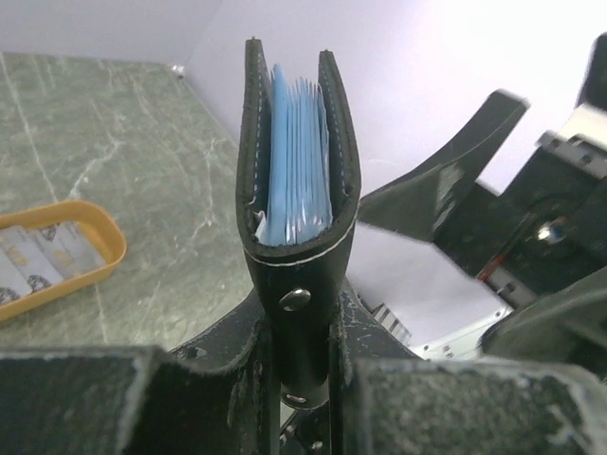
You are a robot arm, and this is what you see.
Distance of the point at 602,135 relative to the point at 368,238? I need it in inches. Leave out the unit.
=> 25.8
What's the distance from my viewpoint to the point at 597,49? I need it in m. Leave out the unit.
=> 0.200
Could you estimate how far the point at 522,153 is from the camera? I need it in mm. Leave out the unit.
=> 663
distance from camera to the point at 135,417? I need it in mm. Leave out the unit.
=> 31
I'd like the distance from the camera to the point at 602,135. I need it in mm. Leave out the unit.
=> 215
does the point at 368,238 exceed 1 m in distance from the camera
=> no
